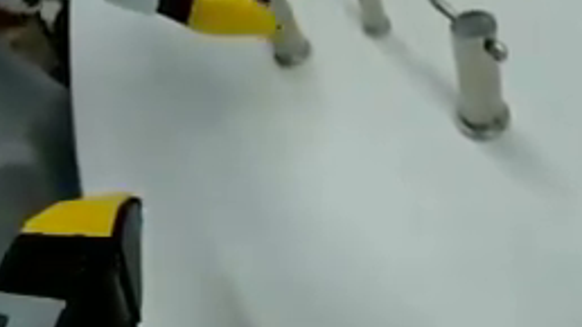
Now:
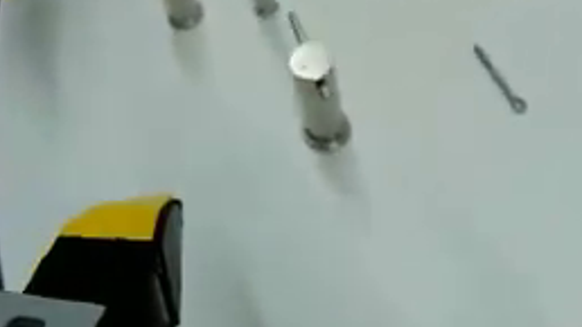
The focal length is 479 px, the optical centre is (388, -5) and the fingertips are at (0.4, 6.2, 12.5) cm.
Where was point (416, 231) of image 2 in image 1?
out of view
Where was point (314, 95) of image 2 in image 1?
[485, 64]
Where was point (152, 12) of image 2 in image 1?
[258, 56]
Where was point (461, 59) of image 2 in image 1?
out of view
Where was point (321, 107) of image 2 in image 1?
[489, 79]
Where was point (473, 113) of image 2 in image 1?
out of view
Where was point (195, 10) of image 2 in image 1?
[302, 46]
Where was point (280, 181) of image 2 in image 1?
[449, 176]
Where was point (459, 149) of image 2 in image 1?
out of view
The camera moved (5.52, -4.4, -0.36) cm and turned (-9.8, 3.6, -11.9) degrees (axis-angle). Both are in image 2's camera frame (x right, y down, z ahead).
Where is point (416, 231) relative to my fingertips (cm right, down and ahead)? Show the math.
Same point in image 1: out of view, so can't triangulate
Depth by eye ≈ 20.9 cm
Right of the camera ≈ 1.3 cm
Down from the camera ≈ 11.3 cm
Offset = (right, down, depth) − fingertips = (1.3, 11.3, 20.9) − (0.4, 6.2, 12.5) = (0.9, 5.1, 8.4) cm
Between the fingers? no
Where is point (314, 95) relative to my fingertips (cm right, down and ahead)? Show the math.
Same point in image 1: (485, 64)
Lens distortion: small
With the camera's turn undone = (485, 64) rotated by (9.8, -3.6, 11.9) degrees = (446, -3)
Shift in x = 446 − 314 = 132 px
Pixels from centre = 446 − 388 = 58 px
Depth = (focal length × move right − pixels from centre × move ahead) / shift = (479 × 5.52 − 58 × (-0.36)) / 132 = (2644.08 − (-20.88)) / 132 = 2664.96 / 132 = 20.2 cm
Right of the camera ≈ -3.2 cm
Down from the camera ≈ 4.4 cm
Offset = (right, down, depth) − fingertips = (-3.2, 4.4, 20.2) − (0.4, 6.2, 12.5) = (-3.6, -1.8, 7.7) cm
Between the fingers? no
